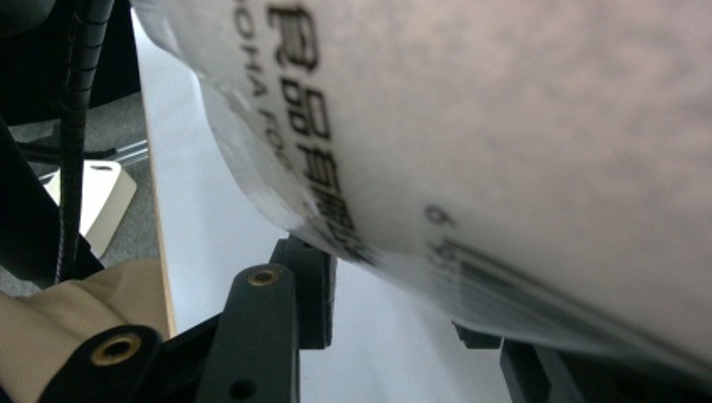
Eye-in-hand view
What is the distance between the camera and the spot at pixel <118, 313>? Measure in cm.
21.0 centimeters

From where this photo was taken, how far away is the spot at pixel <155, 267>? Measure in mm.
250 millimeters

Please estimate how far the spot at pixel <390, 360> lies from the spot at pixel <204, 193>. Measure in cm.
12.7 centimeters

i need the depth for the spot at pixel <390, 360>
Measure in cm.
14.2 centimeters

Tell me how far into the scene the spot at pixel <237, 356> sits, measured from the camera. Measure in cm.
5.6 centimeters

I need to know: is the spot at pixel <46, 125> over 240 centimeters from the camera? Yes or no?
no

